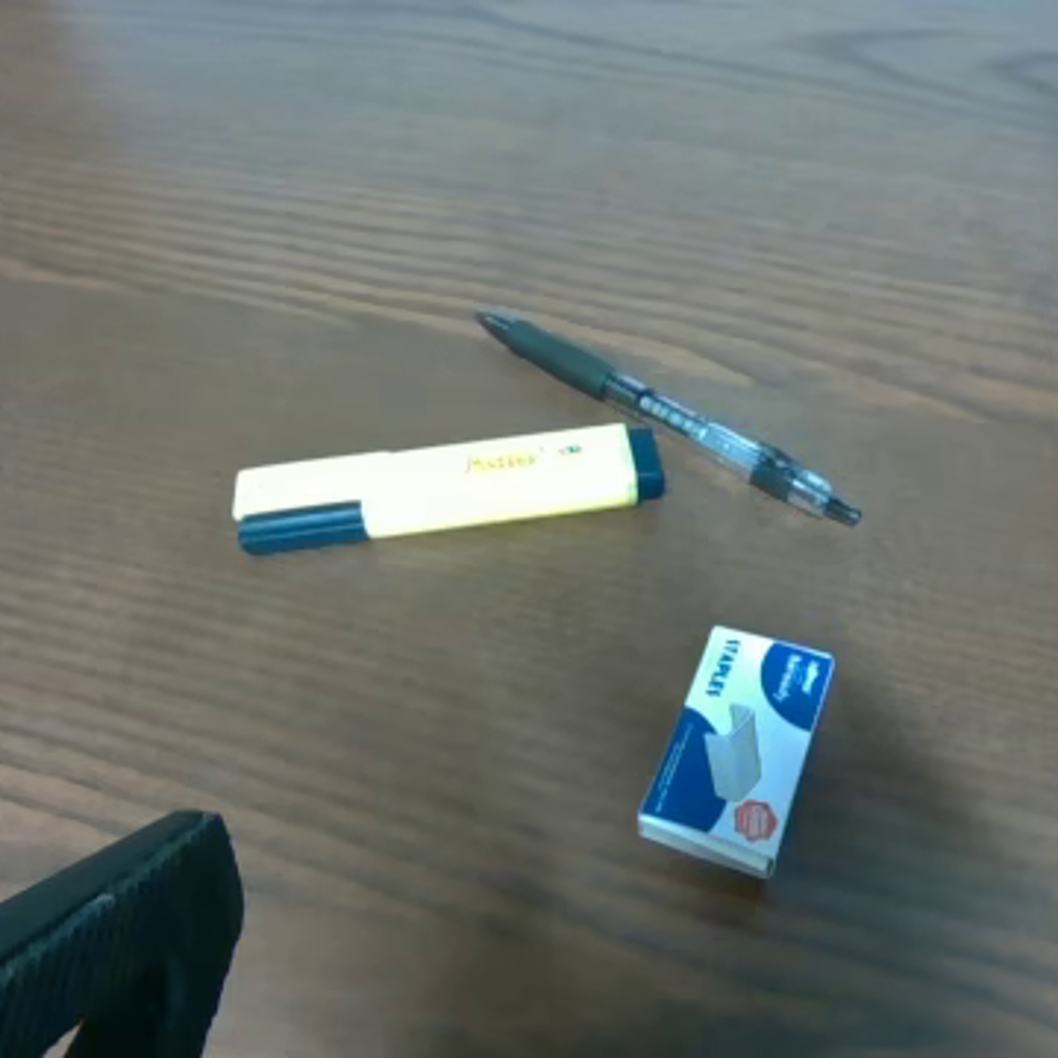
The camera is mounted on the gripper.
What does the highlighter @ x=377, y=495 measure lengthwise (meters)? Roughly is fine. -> 0.12
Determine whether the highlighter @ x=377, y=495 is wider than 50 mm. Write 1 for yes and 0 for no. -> 0
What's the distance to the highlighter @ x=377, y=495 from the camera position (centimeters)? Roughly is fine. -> 26
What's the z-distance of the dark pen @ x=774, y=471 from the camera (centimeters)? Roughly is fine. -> 28
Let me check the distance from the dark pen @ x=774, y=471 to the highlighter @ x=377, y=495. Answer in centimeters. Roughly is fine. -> 11
